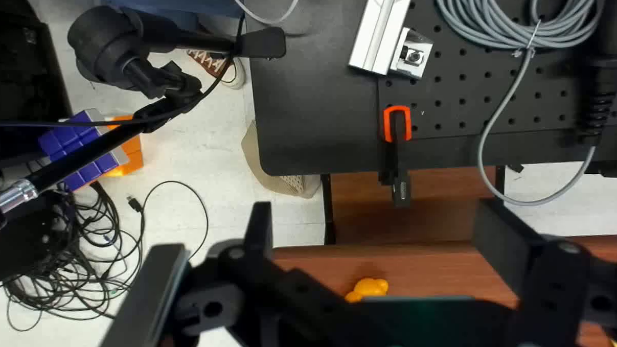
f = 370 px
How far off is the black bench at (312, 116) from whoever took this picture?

Roughly 44.1 cm from the viewpoint.

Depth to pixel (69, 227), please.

About 139.5 cm.

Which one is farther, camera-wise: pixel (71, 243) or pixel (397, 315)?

I think pixel (71, 243).

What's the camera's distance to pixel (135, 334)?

Maybe 8.2 cm.

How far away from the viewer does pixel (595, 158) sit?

42.1 cm or so.

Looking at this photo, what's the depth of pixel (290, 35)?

The depth is 42.4 cm.

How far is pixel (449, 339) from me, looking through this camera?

The depth is 8.2 cm.

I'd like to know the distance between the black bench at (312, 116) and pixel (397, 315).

It comes to 36.7 cm.

